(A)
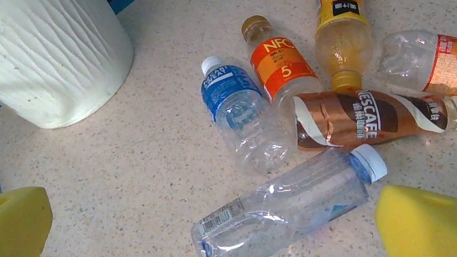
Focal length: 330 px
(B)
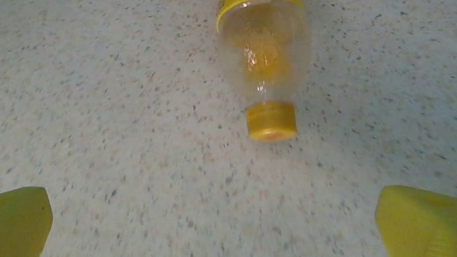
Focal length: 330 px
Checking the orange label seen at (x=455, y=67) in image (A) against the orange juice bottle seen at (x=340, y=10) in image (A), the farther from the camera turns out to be the orange juice bottle.
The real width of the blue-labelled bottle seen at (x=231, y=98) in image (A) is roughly 6 cm.
